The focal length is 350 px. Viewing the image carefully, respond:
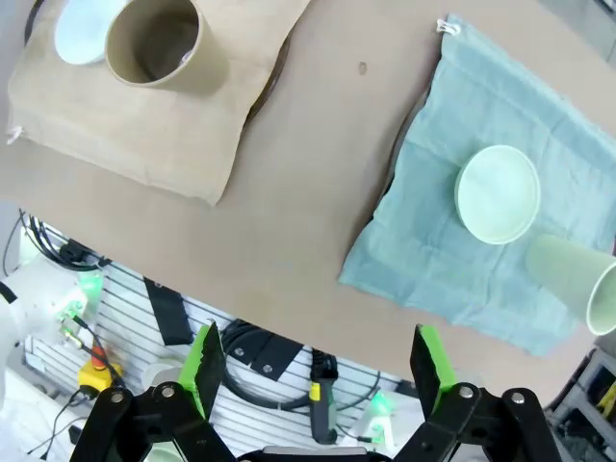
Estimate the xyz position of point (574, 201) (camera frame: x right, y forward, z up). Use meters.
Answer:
(0.381, 0.407, 0.054)

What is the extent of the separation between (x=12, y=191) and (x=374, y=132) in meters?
0.558

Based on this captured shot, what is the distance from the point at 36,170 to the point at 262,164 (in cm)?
35.6

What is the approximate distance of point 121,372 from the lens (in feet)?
2.141

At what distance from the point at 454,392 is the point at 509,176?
13.97 inches

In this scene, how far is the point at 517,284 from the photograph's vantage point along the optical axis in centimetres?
43.5

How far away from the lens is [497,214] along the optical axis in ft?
1.223

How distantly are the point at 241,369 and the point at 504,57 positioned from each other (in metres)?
0.682

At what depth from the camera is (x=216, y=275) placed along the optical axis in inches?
17.37

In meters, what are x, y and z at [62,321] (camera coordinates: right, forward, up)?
(-0.484, 0.540, -0.160)

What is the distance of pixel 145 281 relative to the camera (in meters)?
0.583

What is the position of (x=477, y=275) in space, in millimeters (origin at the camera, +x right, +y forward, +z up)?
(221, 430, -49)

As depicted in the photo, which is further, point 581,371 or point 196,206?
point 581,371

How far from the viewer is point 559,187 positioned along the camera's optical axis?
15.83 inches

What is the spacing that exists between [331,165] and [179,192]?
191mm

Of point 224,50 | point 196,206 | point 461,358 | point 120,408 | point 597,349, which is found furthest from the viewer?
point 597,349

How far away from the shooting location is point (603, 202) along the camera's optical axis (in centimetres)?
40.3

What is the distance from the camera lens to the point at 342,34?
0.364 meters

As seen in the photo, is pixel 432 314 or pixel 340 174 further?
pixel 432 314

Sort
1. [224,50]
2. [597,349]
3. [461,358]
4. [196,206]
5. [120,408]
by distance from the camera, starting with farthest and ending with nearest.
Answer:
[597,349] > [461,358] > [196,206] > [224,50] > [120,408]

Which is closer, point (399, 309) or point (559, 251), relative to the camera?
point (559, 251)

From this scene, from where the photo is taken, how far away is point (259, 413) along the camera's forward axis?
2.217 ft

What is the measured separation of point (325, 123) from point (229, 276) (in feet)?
0.741
